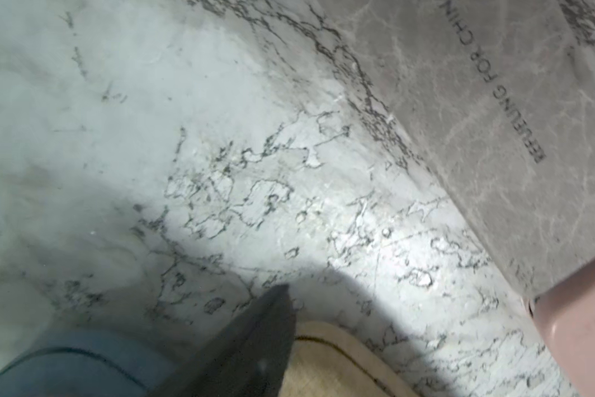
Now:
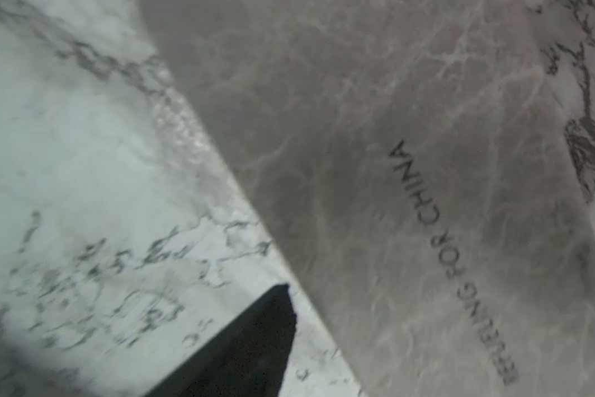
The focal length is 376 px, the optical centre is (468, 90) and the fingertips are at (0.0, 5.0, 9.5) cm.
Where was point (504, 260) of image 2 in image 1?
[519, 64]
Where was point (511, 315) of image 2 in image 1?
[531, 106]
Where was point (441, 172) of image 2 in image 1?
[469, 5]
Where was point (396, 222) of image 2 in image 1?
[446, 45]
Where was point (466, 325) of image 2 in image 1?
[503, 118]
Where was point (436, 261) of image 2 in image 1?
[476, 71]
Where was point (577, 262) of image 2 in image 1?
[568, 59]
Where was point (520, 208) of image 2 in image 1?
[524, 24]
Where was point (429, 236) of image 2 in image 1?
[469, 53]
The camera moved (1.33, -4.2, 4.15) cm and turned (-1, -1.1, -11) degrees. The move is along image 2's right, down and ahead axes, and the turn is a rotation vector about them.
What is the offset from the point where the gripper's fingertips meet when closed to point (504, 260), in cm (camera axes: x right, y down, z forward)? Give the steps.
Same point in image 1: (519, 64)
Lens distortion: small
Without the rotation = (519, 64) rotated by (1, 1.1, 11) degrees = (531, 68)
Disparity in y = 68 - 260 = -192 px
Pixels from centre = 68 - 90 = -22 px
Depth = (focal length × move down - pixels from centre × move ahead) / disparity = (376 × (-4.2) - (-22) × 4.15) / (-192) = (-1579.2 - (-91.3)) / (-192) = -1487.9 / (-192) = 7.7 cm
Right of the camera ≈ 0.7 cm
Down from the camera ≈ 3.3 cm
Offset = (right, down, depth) - fingertips = (0.7, 3.3, 7.7) - (0.0, 5.0, 9.5) = (0.7, -1.7, -1.8) cm
Between the fingers? no
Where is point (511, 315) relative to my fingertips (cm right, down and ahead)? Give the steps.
Same point in image 1: (531, 106)
Lens distortion: small
Without the rotation = (531, 106) rotated by (1, 1.1, 11) degrees = (535, 112)
Disparity in y = 112 - 315 = -203 px
Pixels from centre = 112 - 90 = 22 px
Depth = (focal length × move down - pixels from centre × move ahead) / disparity = (376 × (-4.2) - 22 × 4.15) / (-203) = (-1579.2 - 91.3) / (-203) = -1670.5 / (-203) = 8.2 cm
Right of the camera ≈ 0.9 cm
Down from the camera ≈ 4.6 cm
Offset = (right, down, depth) - fingertips = (0.9, 4.6, 8.2) - (0.0, 5.0, 9.5) = (0.9, -0.4, -1.3) cm
Between the fingers? yes
